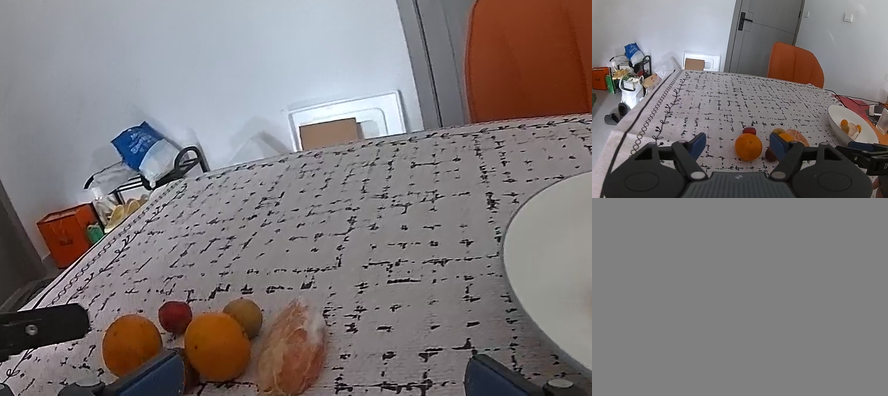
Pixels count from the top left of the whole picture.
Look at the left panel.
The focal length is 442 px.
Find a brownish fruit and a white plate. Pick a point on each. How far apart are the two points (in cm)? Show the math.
Brownish fruit: at (243, 316), depth: about 25.8 cm
White plate: at (575, 215), depth: about 24.0 cm
Difference across the image: about 21.2 cm
Depth difference = 25.8 - 24.0 = 1.8 cm
Straight-line distance = sqrt(difference across the image^2 + depth difference^2) = sqrt(21.2^2 + 1.8^2) = 21.3 cm
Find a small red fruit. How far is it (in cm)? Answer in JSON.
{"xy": [175, 317], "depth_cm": 28.3}
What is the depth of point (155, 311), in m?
0.32
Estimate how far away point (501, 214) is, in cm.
30.8
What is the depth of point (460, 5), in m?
1.38
